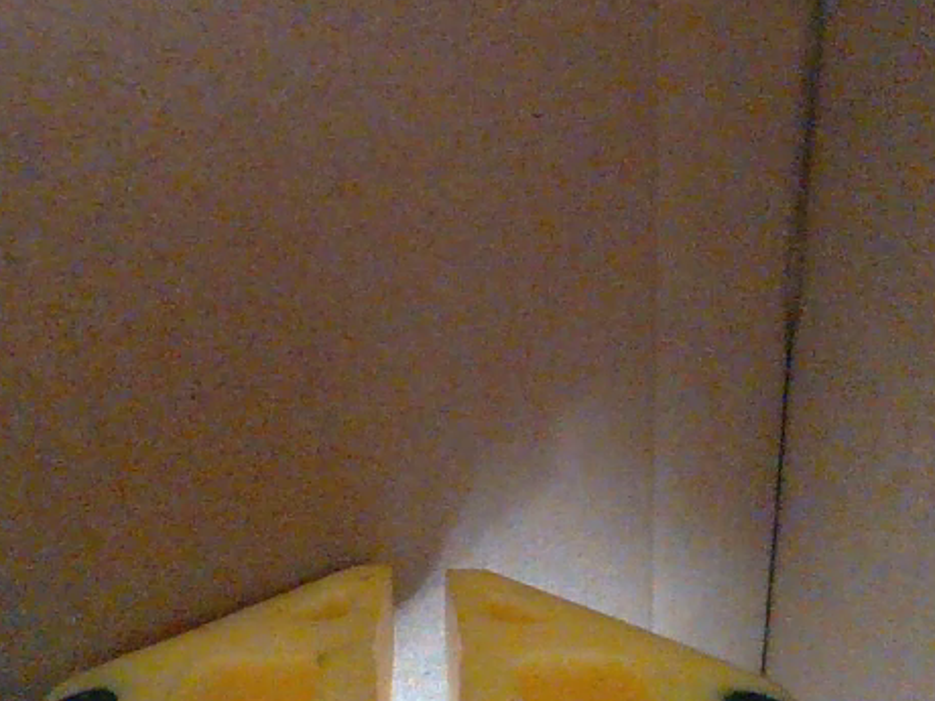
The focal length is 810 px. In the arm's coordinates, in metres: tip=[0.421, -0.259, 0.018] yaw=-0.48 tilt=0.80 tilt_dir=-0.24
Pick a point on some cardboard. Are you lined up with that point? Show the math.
Cardboard: pixel (165, 187)
Spot straight below the gripper: (395, 593)
Error right in the picture ≈ -0.024 m
Error up in the picture ≈ 0.051 m
Picture right, in the arm's axes = (cos(yaw), sin(yaw)) = (cos(-0.48), sin(-0.48)) = (0.887, -0.462)
Picture up, in the arm's axes = (-sin(yaw), cos(yaw)) = (0.462, 0.887)
Move = error right × picture right + error up × picture up = -0.024 × (0.887, -0.462) + 0.051 × (0.462, 0.887) = (0.002, 0.056) m
Target = tip + move = (0.421, -0.259) + (0.002, 0.056) = (0.423, -0.203) m
Length of the move = √(0.002² + 0.056²) = 0.056 m
Lined up (within 0.02 m)? 0.056 ≥ 0.02, so no
